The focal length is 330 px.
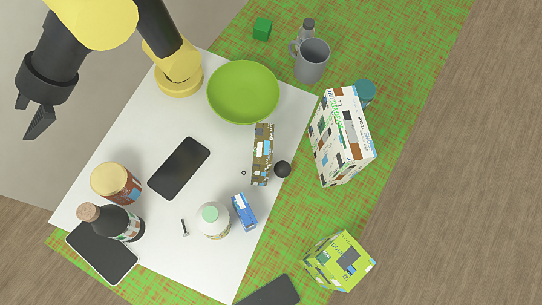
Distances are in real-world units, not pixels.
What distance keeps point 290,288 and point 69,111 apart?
0.838 m

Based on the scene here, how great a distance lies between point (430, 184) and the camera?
5.751 feet

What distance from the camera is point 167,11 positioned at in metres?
0.645

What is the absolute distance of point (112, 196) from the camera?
665mm

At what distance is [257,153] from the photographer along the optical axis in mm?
644

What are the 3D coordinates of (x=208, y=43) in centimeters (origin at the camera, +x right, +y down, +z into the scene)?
(-30.2, -52.9, 159.2)

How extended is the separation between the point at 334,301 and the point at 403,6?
1258 mm

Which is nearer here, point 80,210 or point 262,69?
point 80,210

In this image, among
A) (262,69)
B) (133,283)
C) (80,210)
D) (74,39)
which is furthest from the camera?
(262,69)

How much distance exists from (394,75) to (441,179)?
1071 mm

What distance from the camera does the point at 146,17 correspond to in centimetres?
59.8

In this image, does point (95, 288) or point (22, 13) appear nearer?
point (22, 13)

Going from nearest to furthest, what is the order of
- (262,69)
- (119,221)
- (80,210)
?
(80,210) < (119,221) < (262,69)

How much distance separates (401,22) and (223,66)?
1.899 ft

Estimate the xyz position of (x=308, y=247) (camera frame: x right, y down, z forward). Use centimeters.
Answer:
(8.6, 22.0, 75.8)

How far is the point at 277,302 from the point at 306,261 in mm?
128

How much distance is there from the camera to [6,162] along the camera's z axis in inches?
35.39

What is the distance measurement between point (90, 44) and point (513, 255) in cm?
202.2

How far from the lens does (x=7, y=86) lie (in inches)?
30.82

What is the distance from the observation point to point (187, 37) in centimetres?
138.6

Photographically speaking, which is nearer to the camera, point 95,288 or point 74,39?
point 74,39

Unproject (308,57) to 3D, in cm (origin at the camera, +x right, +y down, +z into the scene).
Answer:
(10.7, -26.9, 92.1)

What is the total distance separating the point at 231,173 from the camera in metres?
0.803
